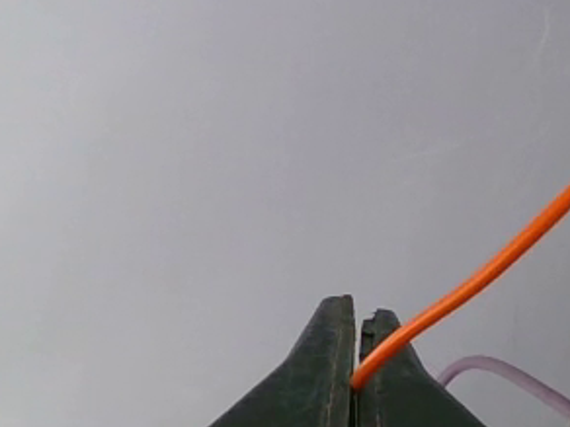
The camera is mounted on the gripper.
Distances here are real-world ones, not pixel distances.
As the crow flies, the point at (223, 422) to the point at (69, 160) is 65.9 cm.
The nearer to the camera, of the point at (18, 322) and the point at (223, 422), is the point at (223, 422).
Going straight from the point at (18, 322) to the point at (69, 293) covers 5.5 cm.
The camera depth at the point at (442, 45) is 70.3 cm.
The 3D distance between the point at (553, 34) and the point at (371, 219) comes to 24.6 cm.
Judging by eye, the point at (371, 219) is 73.1 cm from the camera.
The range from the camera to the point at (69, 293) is 74.0 cm.
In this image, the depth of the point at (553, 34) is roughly 70.2 cm.
